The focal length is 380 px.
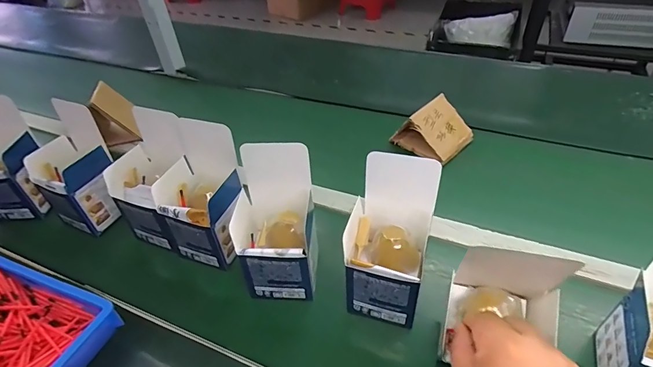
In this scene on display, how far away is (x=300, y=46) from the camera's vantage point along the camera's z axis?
1101mm

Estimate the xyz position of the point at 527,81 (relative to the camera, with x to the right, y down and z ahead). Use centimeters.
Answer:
(53.1, -26.9, 101.2)

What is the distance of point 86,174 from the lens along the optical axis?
55.7 cm

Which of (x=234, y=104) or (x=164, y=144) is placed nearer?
(x=164, y=144)

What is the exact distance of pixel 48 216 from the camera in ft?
1.976

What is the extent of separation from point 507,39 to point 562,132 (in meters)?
1.845

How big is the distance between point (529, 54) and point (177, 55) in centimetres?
167.8

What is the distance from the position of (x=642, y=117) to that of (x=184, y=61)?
1055 mm

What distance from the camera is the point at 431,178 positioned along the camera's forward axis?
411 mm

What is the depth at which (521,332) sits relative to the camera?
0.274 metres

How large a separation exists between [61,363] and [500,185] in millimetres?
793

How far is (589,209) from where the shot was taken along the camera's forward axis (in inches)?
29.70

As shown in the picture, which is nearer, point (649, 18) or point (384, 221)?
point (384, 221)

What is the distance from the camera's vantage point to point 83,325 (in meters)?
0.442

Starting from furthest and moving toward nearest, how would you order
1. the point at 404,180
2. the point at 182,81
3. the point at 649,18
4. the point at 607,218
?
the point at 649,18, the point at 182,81, the point at 607,218, the point at 404,180

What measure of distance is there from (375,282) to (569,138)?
0.566 meters

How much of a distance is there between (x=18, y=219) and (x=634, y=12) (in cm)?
224.1

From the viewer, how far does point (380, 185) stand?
438 millimetres

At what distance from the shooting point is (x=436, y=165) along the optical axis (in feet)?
1.314

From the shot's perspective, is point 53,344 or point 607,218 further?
point 607,218

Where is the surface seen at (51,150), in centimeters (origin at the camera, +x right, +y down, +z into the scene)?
(-40.0, -4.8, 55.7)

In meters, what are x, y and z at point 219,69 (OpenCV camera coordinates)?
(-0.325, -0.344, 1.157)

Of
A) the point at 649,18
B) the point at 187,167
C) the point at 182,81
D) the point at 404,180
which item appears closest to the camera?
the point at 404,180
